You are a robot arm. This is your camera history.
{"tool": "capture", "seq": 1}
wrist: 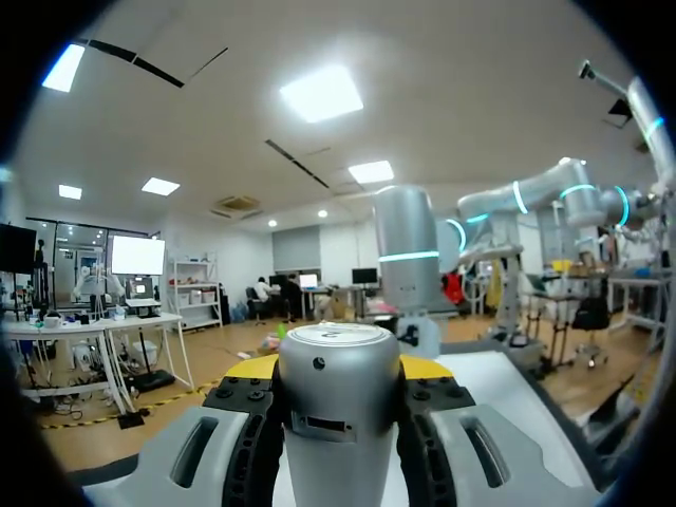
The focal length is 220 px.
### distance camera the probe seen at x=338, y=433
Roughly 0.07 meters.

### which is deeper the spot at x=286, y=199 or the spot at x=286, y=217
The spot at x=286, y=217 is more distant.

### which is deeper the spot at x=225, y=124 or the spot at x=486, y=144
Farther: the spot at x=486, y=144

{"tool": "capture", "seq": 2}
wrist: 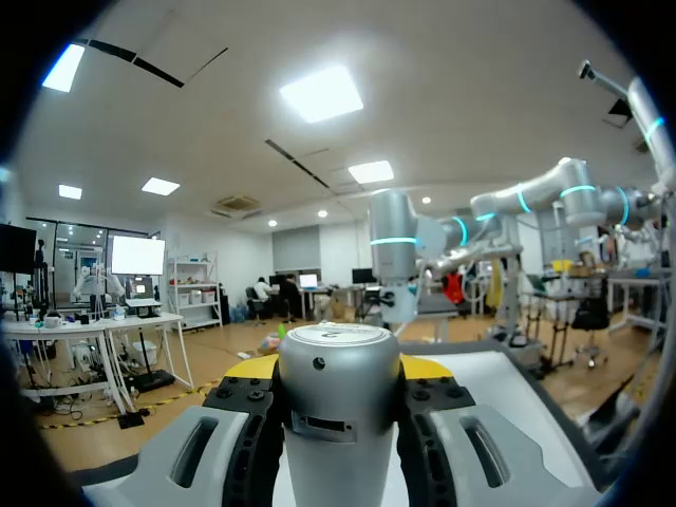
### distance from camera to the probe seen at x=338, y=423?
0.07 meters or so.

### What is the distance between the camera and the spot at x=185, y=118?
Roughly 1.50 meters from the viewpoint.

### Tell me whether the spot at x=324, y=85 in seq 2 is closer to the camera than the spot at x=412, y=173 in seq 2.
Yes

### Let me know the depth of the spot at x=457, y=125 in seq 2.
The spot at x=457, y=125 in seq 2 sits about 1.99 meters away.

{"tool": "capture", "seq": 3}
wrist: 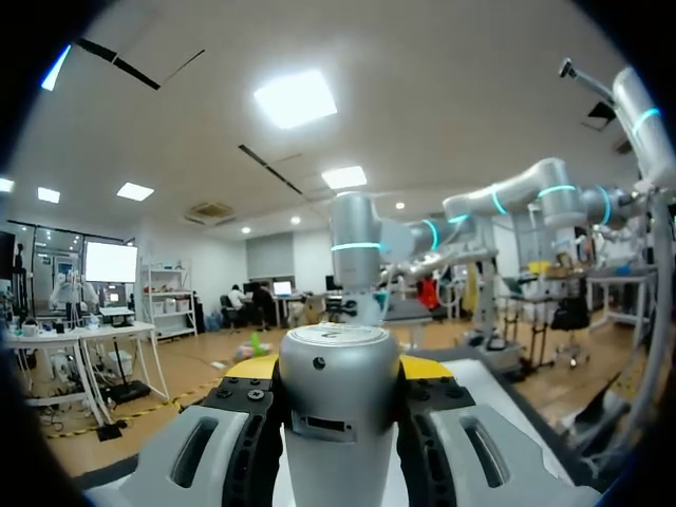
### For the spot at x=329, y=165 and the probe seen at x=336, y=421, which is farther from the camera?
Farther: the spot at x=329, y=165

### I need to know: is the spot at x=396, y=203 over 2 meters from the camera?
Yes

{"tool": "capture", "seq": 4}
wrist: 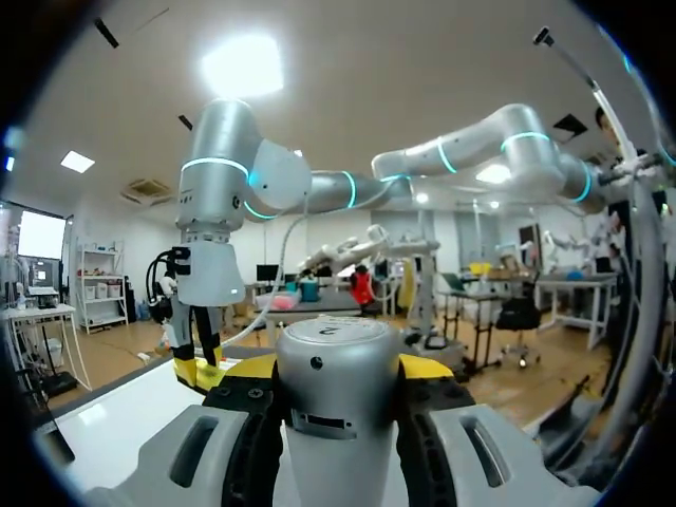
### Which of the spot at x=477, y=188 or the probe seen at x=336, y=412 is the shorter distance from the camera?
The nearer one is the probe seen at x=336, y=412.

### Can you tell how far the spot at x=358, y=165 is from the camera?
Looks like 3.31 meters.

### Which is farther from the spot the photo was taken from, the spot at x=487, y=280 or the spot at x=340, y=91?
The more distant is the spot at x=487, y=280.

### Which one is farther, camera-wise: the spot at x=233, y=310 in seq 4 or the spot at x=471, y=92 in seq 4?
The spot at x=233, y=310 in seq 4 is more distant.

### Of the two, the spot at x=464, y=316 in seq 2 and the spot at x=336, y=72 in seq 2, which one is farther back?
Farther: the spot at x=464, y=316 in seq 2

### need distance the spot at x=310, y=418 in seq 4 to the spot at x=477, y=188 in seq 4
Close to 4.97 meters.

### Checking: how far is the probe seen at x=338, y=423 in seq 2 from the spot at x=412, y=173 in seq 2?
I'd say 3.79 meters.

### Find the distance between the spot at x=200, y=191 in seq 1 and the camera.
Approximately 3.22 meters.

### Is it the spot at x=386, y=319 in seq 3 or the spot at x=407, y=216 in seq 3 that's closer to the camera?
Going with the spot at x=386, y=319 in seq 3.

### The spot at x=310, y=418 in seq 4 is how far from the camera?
Roughly 0.07 meters.

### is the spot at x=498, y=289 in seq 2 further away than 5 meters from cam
No

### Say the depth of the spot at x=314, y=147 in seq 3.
Roughly 2.45 meters.

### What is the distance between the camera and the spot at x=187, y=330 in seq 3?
Around 3.82 meters.

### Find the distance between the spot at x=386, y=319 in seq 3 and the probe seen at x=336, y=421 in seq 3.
~1.59 meters

